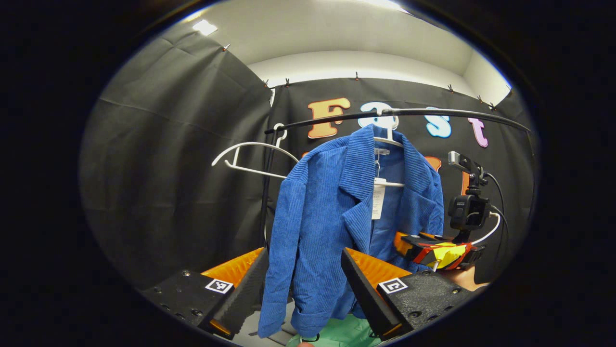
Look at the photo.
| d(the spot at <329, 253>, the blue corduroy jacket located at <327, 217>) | 72mm |
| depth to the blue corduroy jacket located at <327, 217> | 235mm |
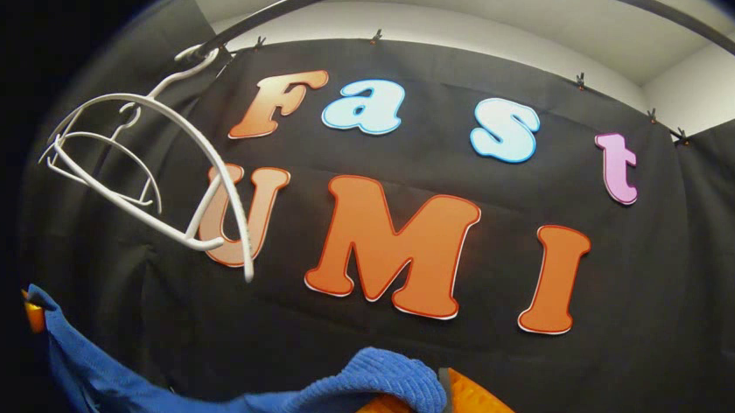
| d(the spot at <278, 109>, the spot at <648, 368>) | 1472mm |
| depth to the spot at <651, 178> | 562mm |
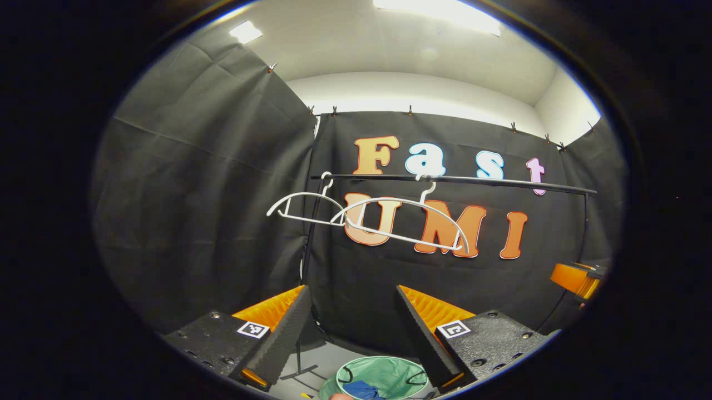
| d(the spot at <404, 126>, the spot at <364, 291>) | 827mm |
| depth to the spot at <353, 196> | 703mm |
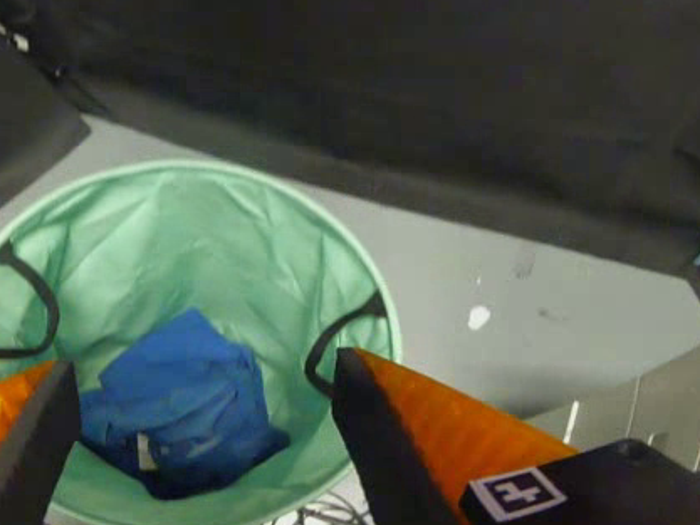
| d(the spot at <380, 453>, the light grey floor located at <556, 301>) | 1121mm |
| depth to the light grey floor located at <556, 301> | 1156mm |
